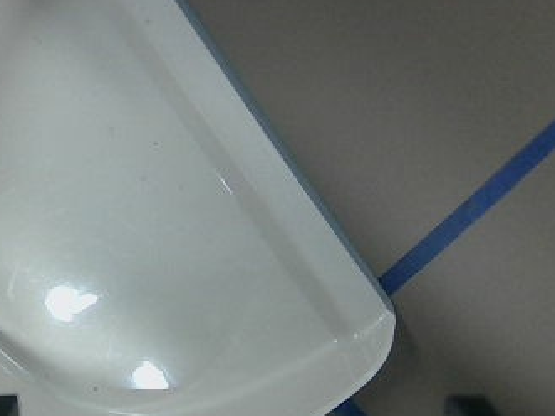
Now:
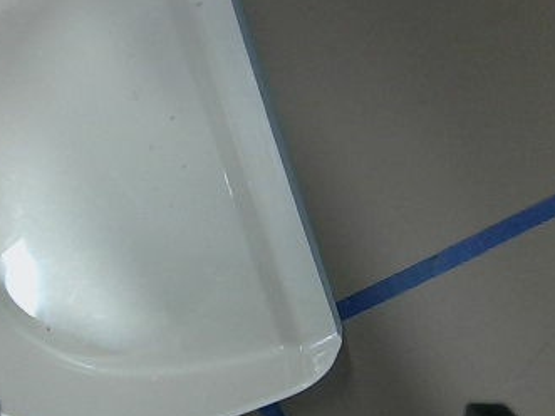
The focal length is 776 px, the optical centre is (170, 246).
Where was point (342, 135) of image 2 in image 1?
[334, 106]
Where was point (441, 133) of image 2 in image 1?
[436, 74]
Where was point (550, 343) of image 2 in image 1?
out of view
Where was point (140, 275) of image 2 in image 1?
[170, 310]
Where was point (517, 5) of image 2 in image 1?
out of view
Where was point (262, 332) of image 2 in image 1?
[311, 332]
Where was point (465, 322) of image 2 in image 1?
[518, 260]
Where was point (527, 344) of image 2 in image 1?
out of view
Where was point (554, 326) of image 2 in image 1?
out of view
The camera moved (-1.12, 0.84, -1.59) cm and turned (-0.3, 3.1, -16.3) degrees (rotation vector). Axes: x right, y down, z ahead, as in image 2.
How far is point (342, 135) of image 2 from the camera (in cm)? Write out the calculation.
Match in image 1: (334, 106)
Lens distortion: small
Without the rotation = (334, 106) rotated by (0.3, -3.1, 16.3) degrees = (324, 149)
Parallax in x = 324 − 342 = -18 px
Pixels from centre = 324 − 170 = 154 px
Depth = (focal length × move right − pixels from centre × move ahead) ÷ parallax = (776 × (-1.12) − 154 × (-1.59)) ÷ (-18) = (-869.12 − (-244.86)) ÷ (-18) = -624.26 ÷ (-18) = 34.7 cm
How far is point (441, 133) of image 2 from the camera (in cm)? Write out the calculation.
Match in image 1: (436, 74)
Lens distortion: small
Without the rotation = (436, 74) rotated by (0.3, -3.1, 16.3) degrees = (428, 147)
Parallax in y = 147 − 133 = 14 px
Pixels from centre = 147 − 246 = -99 px
Depth = (focal length × move down − pixels from centre × move ahead) ÷ parallax = (776 × 0.84 − (-99) × (-1.59)) ÷ 14 = (651.84 − 157.41) ÷ 14 = 494.43 ÷ 14 = 35.3 cm
